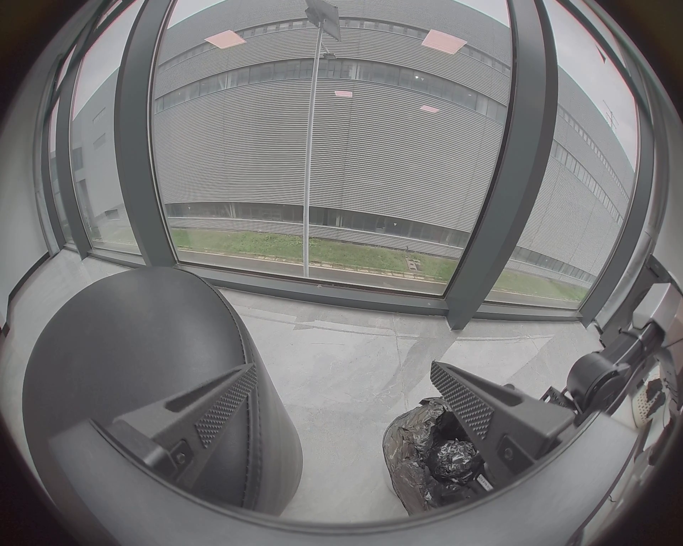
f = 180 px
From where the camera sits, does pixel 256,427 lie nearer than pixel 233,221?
yes
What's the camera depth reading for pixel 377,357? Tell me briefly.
0.593 m from the camera.
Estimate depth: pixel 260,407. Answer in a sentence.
It's 0.104 m away.
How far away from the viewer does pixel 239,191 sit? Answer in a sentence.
It's about 0.597 m away.
